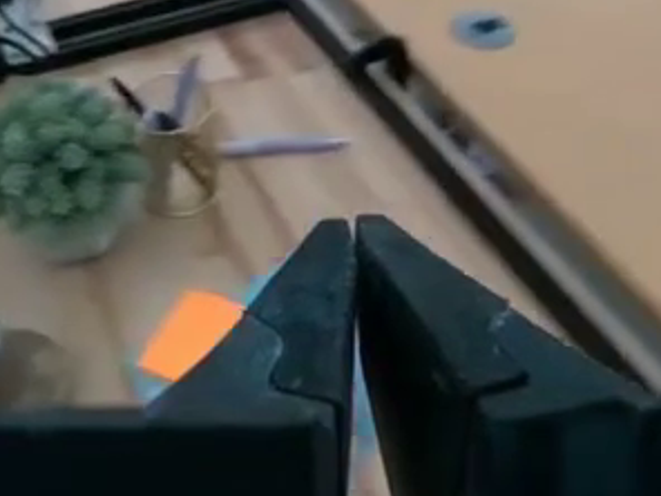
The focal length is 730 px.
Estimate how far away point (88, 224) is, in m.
0.55
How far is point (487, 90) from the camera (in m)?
0.76
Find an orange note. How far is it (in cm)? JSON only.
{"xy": [204, 316], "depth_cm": 55.6}
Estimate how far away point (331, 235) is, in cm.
9.7
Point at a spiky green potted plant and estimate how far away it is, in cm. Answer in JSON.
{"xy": [50, 155], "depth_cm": 53.8}
